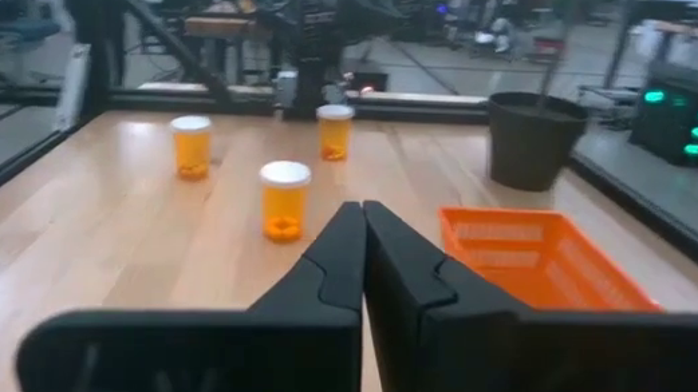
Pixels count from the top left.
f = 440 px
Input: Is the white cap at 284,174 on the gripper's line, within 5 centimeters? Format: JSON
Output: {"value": false}
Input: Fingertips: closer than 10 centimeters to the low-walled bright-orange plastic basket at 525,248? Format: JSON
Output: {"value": false}
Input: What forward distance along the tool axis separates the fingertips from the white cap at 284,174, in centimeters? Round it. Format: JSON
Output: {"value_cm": 27}
